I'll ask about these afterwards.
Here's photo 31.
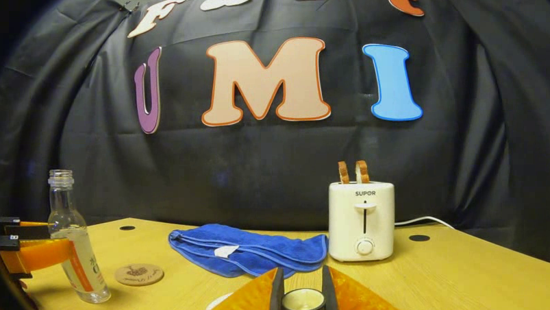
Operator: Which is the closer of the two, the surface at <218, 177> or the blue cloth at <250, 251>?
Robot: blue cloth at <250, 251>
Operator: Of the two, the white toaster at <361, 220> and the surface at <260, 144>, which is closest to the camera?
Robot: white toaster at <361, 220>
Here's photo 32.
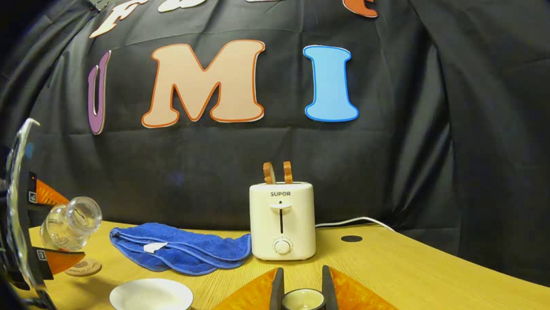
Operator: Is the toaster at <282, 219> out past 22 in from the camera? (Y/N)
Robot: N.
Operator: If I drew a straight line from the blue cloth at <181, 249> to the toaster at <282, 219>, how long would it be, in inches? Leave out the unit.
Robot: 8.7
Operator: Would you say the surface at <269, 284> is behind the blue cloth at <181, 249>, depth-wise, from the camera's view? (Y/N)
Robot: N.
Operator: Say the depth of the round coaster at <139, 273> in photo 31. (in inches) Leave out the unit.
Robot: 10.3
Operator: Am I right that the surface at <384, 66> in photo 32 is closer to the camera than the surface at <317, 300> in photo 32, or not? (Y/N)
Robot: N.
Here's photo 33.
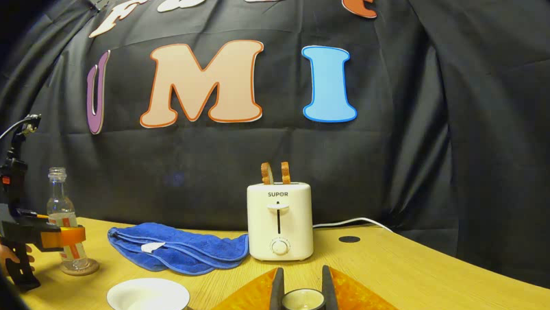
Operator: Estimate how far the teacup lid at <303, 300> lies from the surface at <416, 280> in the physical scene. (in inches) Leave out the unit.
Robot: 10.9
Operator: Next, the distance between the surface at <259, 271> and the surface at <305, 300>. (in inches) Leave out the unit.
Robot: 12.0
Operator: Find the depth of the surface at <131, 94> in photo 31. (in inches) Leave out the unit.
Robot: 25.9
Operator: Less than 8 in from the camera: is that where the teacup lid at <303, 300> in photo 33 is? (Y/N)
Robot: Y.
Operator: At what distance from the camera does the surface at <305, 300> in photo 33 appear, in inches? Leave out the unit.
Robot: 3.8
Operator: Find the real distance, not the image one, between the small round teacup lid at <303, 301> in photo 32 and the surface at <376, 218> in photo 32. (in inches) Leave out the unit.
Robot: 25.1
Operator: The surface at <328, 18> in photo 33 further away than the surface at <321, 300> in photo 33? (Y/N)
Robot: Y.
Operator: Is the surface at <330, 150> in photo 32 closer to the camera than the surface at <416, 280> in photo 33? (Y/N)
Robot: N.
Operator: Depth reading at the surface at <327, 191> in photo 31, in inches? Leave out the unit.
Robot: 24.0
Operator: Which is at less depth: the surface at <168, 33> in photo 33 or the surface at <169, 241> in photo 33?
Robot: surface at <169, 241> in photo 33
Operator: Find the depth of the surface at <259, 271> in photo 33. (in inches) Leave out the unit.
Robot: 14.0
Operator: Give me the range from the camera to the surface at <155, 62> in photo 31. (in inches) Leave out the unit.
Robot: 21.4
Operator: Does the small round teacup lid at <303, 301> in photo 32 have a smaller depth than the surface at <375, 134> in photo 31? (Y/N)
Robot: Y.
